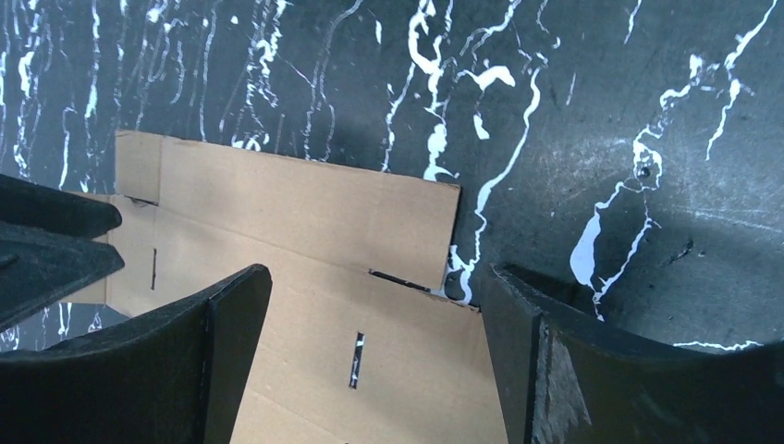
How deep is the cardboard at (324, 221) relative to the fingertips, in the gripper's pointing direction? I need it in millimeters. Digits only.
52
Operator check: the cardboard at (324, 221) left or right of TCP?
left
